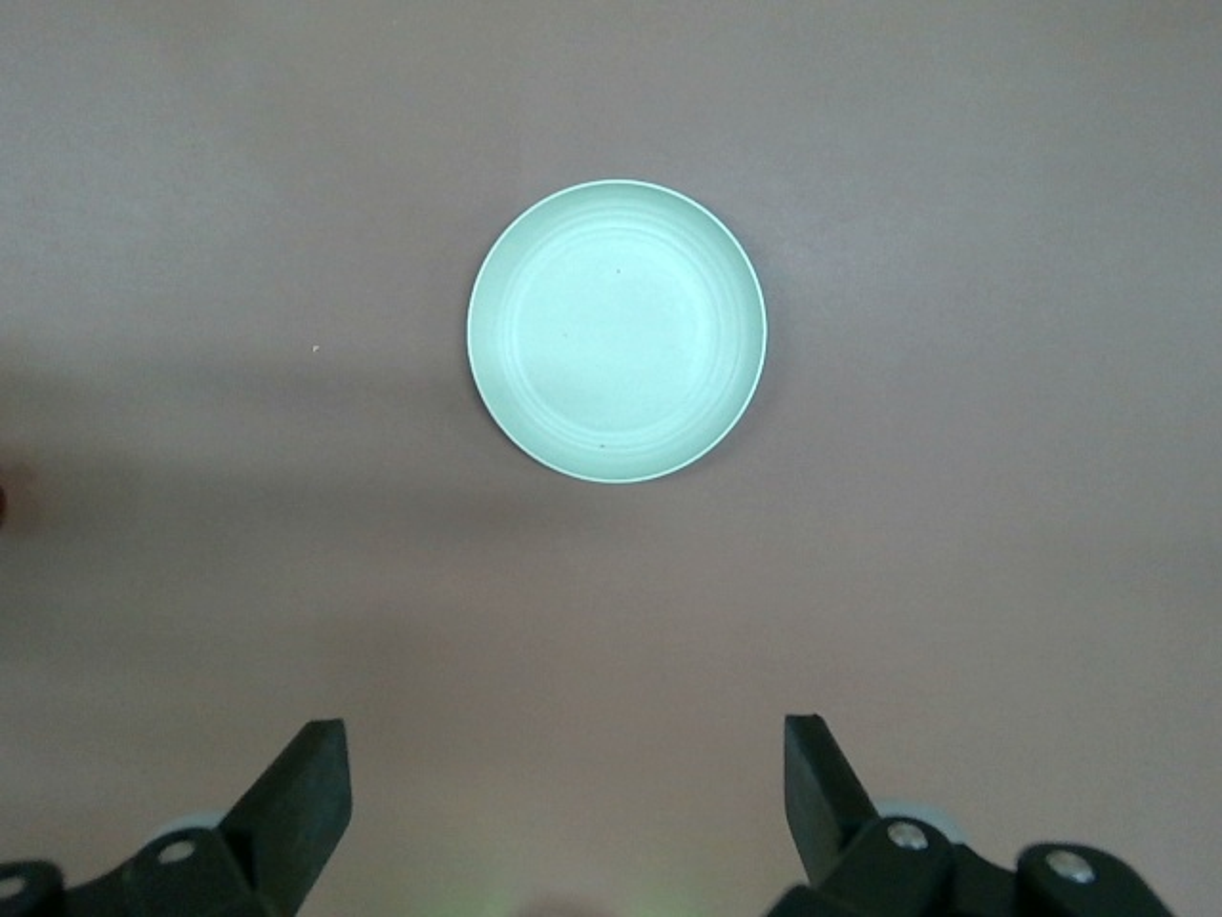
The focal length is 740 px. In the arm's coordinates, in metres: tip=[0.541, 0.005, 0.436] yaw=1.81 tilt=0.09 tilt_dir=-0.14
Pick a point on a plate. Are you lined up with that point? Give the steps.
Plate: at (617, 325)
Going straight down, the gripper lands at: (614, 429)
Gap right in the image ≈ 0.002 m
Gap up in the image ≈ 0.082 m
Image right, in the arm's axes = (cos(yaw), sin(yaw)) = (cos(1.81), sin(1.81)) = (-0.237, 0.972)
Image up, in the arm's axes = (-sin(yaw), cos(yaw)) = (-0.972, -0.237)
Move = gap right × image right + gap up × image up = 0.002 × (-0.237, 0.972) + 0.082 × (-0.972, -0.237) = (-0.080, -0.017) m
Target = tip + move = (0.541, 0.005) + (-0.080, -0.017) = (0.461, -0.012) m
Distance to move = √((-0.080)² + (-0.017)²) = 0.082 m
Lined up (within 0.02 m)? 0.082 ≥ 0.02, so no
